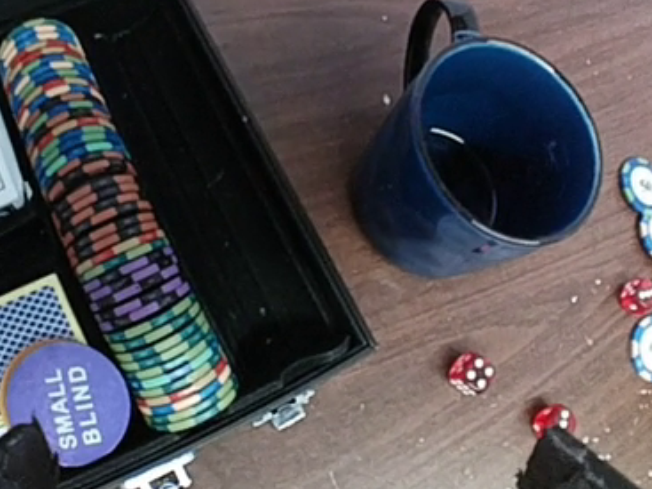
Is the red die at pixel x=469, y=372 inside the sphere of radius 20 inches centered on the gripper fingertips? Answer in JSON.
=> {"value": true}
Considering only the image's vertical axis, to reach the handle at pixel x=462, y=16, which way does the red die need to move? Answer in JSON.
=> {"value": "up"}
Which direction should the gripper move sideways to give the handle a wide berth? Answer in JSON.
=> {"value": "left"}
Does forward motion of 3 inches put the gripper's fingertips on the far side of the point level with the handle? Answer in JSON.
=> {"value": false}
